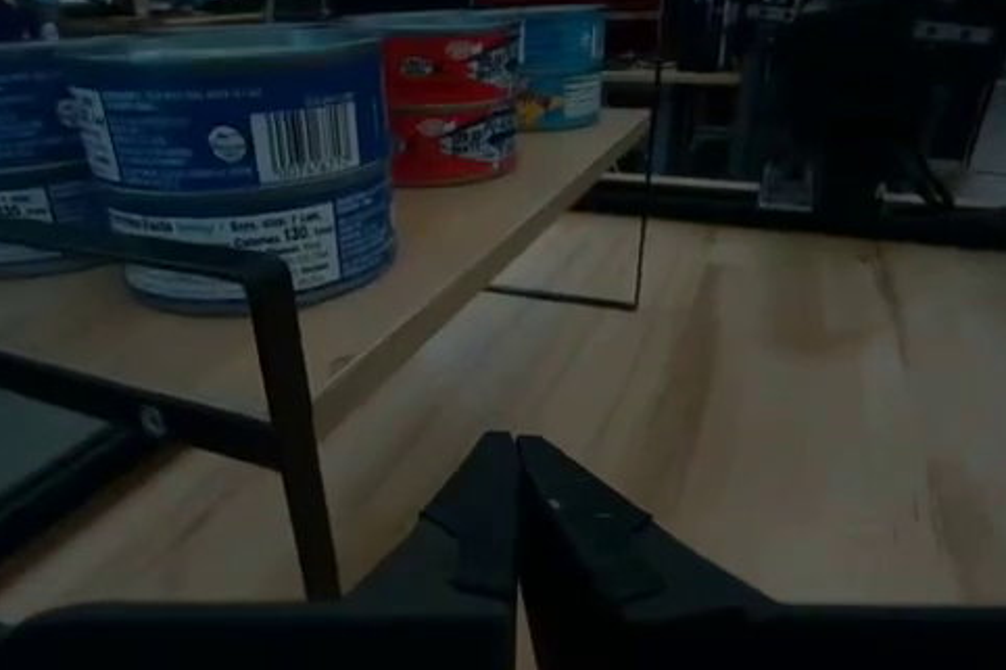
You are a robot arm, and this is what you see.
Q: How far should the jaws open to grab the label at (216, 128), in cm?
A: 2.7cm
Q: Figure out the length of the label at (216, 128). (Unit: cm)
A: 7.5cm
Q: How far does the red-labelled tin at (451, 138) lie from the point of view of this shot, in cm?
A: 28.0cm
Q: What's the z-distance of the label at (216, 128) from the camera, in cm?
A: 15.7cm
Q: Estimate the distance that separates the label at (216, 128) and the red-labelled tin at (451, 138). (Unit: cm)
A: 13.9cm
